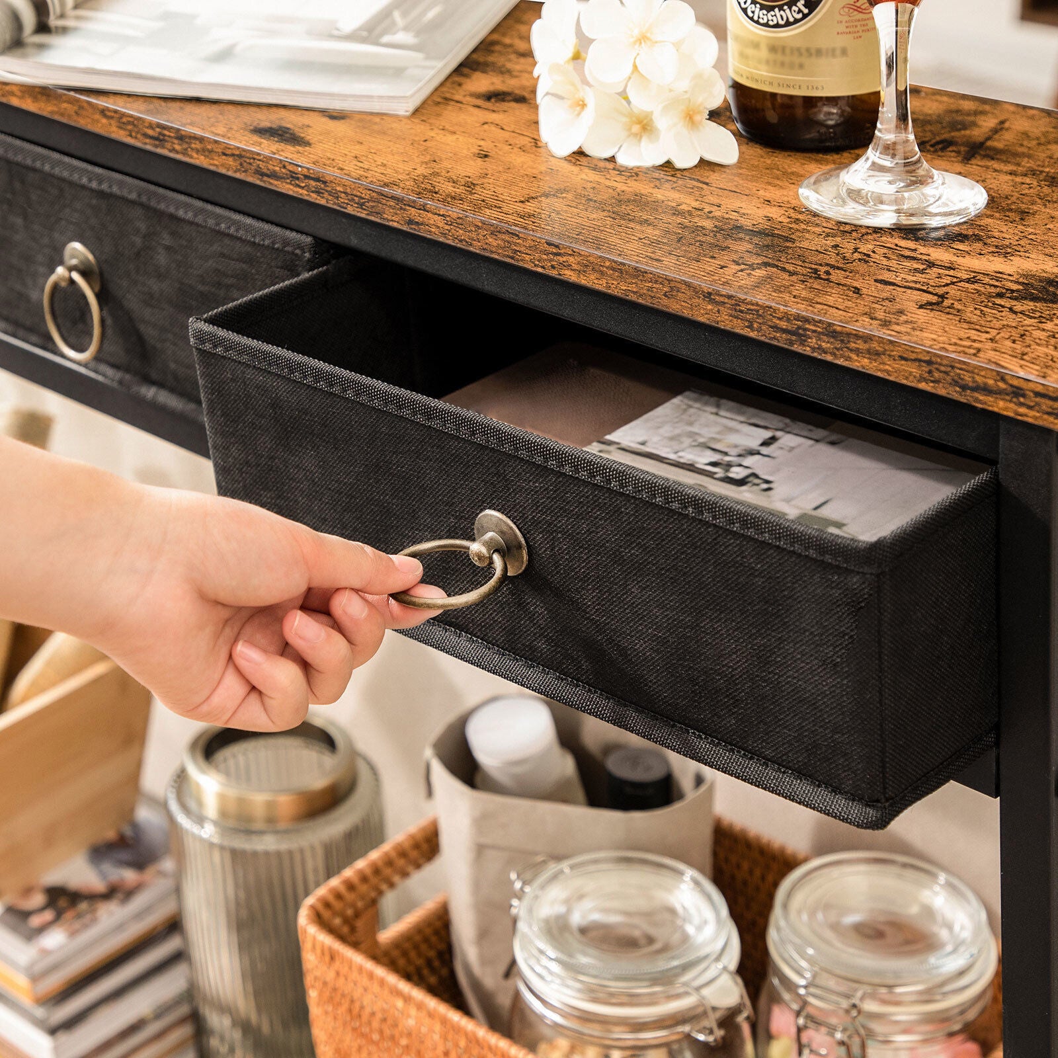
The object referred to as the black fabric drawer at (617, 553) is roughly 31.0 cm long.
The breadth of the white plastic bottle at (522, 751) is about 4.9 cm.
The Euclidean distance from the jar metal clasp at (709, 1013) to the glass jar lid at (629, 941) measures 6.2 cm.
